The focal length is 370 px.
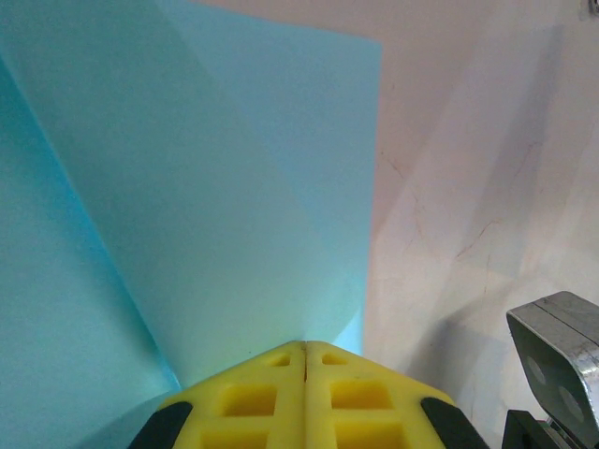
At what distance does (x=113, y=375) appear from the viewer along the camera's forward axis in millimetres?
63

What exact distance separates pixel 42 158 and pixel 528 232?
0.23 metres

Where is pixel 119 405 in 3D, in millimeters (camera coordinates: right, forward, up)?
(-32, 65, -32)

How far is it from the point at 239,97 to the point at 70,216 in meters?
0.04

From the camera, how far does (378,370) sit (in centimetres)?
7.4

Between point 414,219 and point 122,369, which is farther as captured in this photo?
point 414,219

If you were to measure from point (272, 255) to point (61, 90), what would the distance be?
49mm

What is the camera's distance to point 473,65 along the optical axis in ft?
0.43

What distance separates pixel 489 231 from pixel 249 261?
0.14 meters

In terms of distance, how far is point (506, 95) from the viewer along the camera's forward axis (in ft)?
0.51

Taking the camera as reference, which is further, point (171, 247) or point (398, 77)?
point (398, 77)

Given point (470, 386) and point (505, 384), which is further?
point (505, 384)

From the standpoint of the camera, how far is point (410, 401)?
6.3cm

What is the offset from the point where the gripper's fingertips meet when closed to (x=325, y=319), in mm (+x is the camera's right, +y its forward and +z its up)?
(5, 6, 9)

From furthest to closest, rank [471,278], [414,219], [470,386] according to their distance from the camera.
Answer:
[470,386]
[471,278]
[414,219]

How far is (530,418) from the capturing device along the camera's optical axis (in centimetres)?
15.9

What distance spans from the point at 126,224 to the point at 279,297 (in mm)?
39

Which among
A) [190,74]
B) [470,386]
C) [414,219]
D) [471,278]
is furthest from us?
[470,386]

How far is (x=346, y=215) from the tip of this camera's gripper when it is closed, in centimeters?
3.9

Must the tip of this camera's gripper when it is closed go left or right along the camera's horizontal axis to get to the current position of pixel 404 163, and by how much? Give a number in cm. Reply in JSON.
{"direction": "right", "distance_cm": 3.0}

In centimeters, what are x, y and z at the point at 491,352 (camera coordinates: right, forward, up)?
(10.8, 20.6, -7.2)

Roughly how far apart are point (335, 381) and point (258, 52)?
0.214 ft

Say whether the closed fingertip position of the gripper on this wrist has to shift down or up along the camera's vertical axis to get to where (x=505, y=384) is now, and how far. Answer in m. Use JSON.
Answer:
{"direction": "down", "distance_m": 0.072}

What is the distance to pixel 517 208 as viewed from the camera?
0.19 m

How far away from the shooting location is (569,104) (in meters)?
0.22

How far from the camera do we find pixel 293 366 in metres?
0.08

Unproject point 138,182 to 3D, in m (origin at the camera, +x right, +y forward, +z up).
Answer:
(-0.026, 0.060, 0.007)
